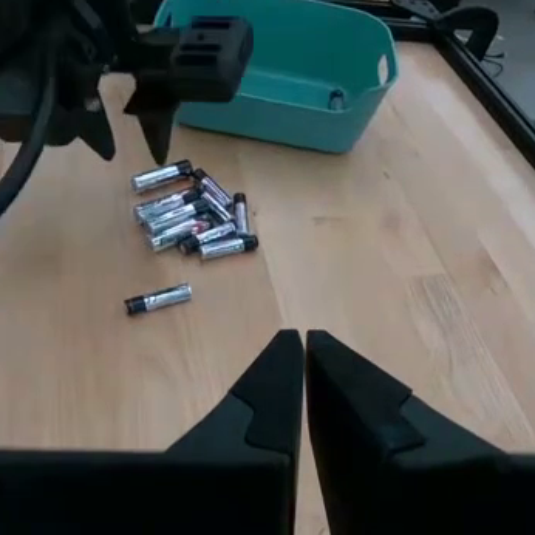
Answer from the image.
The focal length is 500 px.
If this photo were flipped horizontally, which side would the silvery battery at (172, 201) be on, left or right?
(A) left
(B) right
Answer:
B
Which word, left or right, makes 'the silver battery at (194, 226) is not to the ___ of the gripper' false from the camera's view?
(A) right
(B) left
Answer:
B
If the silvery battery at (172, 201) were pushed sideways toward the image's middle, would it go right or left?
(A) right
(B) left
Answer:
A
